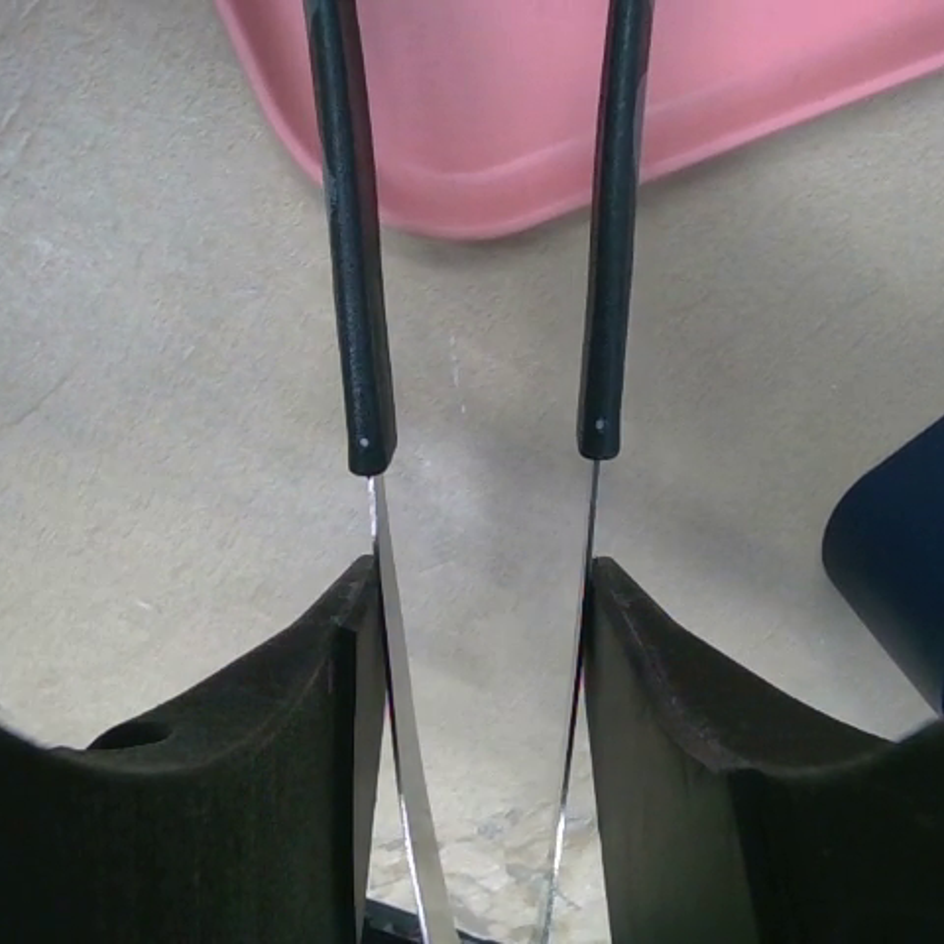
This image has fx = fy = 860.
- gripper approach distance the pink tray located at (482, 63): 66 millimetres.
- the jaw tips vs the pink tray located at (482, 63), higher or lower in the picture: Lower.
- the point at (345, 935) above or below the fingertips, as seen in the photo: Below.
